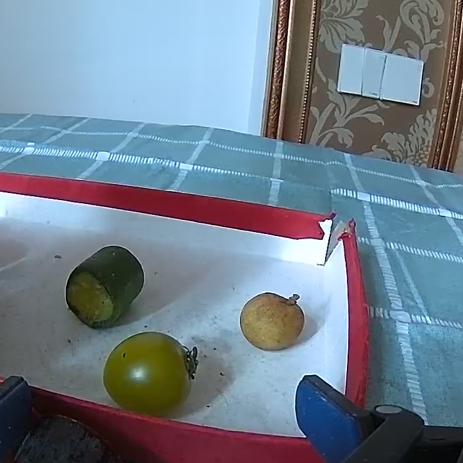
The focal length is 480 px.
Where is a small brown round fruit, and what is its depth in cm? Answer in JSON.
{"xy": [270, 320], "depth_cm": 21.7}
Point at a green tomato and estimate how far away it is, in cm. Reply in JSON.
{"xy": [149, 372], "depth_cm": 17.5}
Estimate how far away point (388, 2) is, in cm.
67.9
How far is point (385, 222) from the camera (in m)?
0.38
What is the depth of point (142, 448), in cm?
15.8
